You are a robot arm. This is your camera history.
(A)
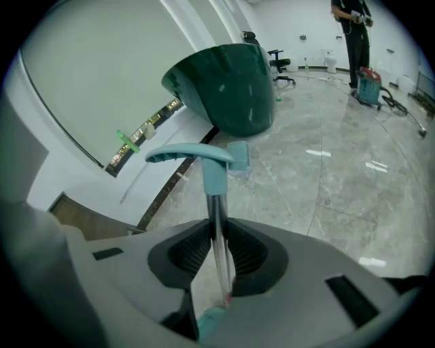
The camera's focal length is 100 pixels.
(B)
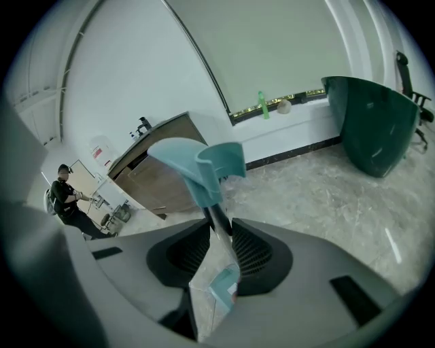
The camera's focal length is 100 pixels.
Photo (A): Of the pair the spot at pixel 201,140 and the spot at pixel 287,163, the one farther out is the spot at pixel 201,140.
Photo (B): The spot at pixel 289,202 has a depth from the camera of 63.5 cm.
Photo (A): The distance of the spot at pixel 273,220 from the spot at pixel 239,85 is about 75.9 cm.
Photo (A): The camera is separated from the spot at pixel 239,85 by 48.4 cm.
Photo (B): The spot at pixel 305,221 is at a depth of 48.5 cm.
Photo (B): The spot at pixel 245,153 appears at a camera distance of 96.9 cm.
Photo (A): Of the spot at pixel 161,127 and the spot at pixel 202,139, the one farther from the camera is the spot at pixel 202,139.
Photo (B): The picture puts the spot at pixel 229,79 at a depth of 71.3 cm.
